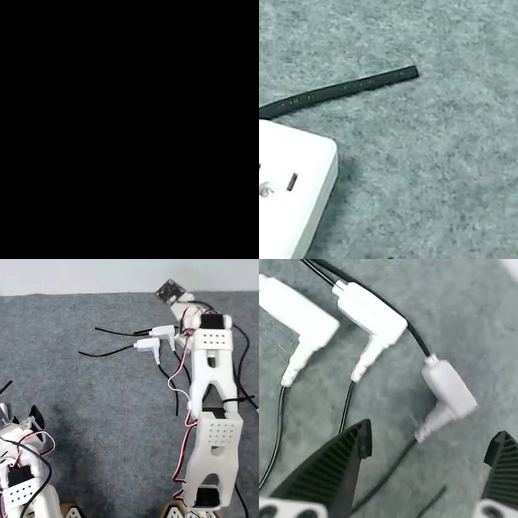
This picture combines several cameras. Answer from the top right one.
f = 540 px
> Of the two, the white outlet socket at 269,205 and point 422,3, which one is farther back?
Point 422,3 is further away.
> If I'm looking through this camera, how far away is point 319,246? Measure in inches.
The depth is 7.0 in.
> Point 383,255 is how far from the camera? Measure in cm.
Point 383,255 sits about 17.6 cm away.
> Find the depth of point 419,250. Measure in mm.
I'd say 178 mm.
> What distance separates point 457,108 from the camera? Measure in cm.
About 21.5 cm from the camera.
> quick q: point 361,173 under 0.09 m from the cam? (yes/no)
No
